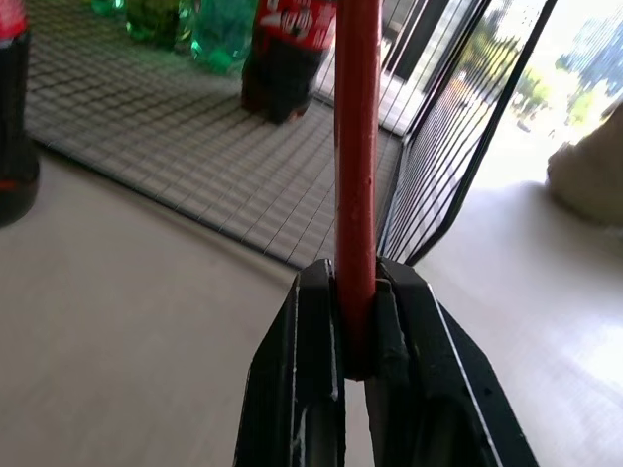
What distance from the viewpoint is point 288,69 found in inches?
11.02

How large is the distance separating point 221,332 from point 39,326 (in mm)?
65

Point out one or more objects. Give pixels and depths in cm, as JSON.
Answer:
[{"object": "red bottle opener", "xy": [357, 145], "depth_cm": 6.7}]

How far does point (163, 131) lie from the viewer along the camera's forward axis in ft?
0.85

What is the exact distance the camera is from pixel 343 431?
0.06 meters

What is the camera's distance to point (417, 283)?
3.00 inches

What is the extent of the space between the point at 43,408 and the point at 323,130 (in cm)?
30.5

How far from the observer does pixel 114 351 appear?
139mm

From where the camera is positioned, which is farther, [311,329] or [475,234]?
[475,234]

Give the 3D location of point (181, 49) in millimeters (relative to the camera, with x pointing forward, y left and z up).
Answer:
(346, 117, 165)

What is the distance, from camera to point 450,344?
0.209 ft

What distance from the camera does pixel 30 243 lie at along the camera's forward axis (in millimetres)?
159

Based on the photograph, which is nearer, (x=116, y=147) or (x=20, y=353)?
(x=20, y=353)

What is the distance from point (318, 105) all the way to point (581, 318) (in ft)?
0.97

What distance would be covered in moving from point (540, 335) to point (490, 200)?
182mm

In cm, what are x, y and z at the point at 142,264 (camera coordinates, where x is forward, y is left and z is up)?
(17.2, 7.5, -1.4)

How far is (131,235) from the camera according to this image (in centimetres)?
18.2

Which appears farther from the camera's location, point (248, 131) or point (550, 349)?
point (248, 131)
